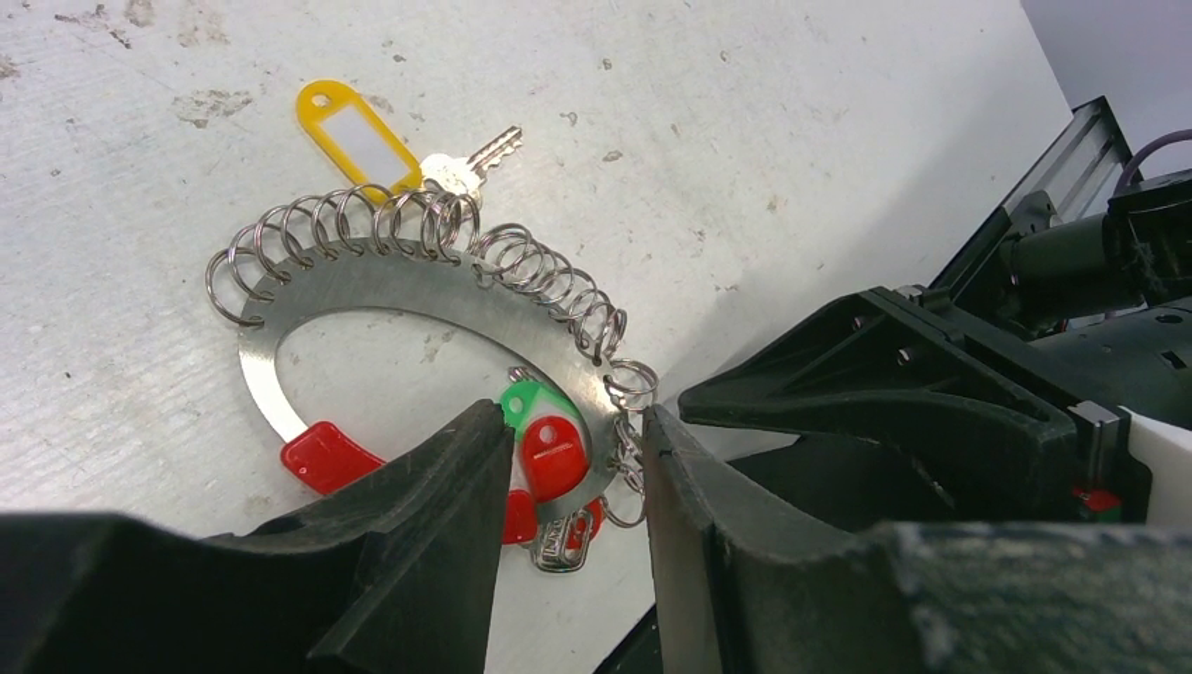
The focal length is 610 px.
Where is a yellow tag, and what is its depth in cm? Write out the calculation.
Position in the image: (340, 122)
Endpoints: (308, 86), (401, 188)
Size in pixels = √((401 − 308)² + (188 − 86)²) = 138 px
Real size ≈ 4.4 cm
Distance from the camera = focal length × real size ÷ size in pixels = 610 × 4.4 ÷ 138 = 19.4 cm
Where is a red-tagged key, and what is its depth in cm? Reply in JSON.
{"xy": [329, 462], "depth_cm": 17.6}
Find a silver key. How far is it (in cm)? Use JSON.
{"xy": [461, 174], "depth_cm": 22.2}
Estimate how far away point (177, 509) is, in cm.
16.2
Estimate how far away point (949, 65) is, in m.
0.436
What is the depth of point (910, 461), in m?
0.220
